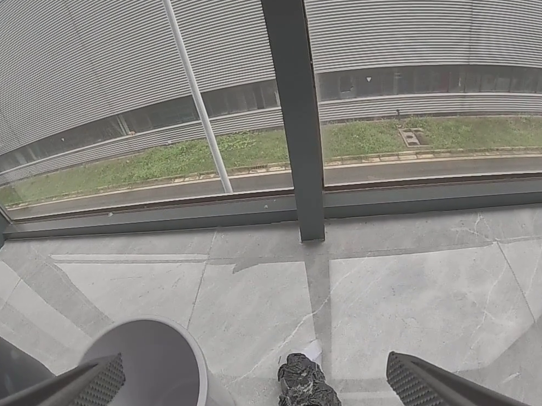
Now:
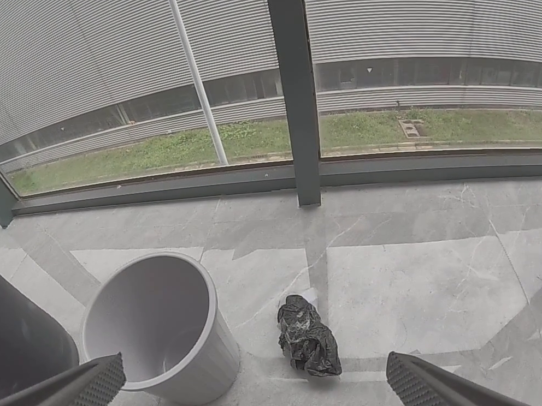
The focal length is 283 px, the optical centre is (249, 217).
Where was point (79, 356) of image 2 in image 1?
hidden
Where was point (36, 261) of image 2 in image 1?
[26, 292]
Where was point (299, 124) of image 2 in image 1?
[299, 150]
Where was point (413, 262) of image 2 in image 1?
[426, 307]
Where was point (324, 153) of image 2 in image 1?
[328, 181]
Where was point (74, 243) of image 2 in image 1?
[65, 273]
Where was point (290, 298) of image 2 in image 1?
[292, 357]
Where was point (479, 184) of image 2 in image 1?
[494, 213]
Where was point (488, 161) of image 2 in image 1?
[504, 188]
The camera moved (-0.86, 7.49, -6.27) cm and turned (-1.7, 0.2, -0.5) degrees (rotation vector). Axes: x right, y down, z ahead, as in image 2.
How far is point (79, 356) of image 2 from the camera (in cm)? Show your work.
Match in image 1: hidden, so can't triangulate
Estimated depth ~ 61.3 cm
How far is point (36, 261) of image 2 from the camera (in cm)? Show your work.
Match in image 1: (26, 292)
Lens distortion: too large to triangulate
Estimated depth ~ 91.1 cm
